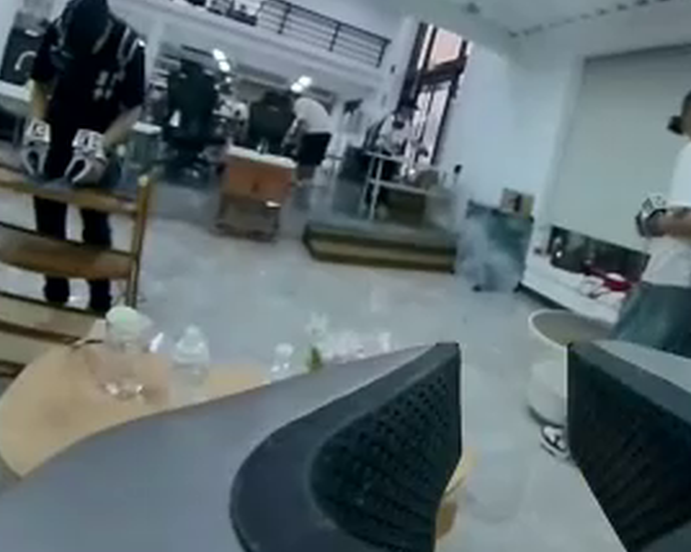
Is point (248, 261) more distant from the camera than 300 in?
no
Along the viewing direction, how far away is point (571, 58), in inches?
roughly 113.4 in
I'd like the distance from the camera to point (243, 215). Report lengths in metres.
roughly 3.774 m
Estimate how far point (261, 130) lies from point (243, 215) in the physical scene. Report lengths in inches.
roughly 41.2 in
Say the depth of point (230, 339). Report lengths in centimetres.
roughly 215.6 cm
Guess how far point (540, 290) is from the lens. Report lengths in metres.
roughly 3.372 m
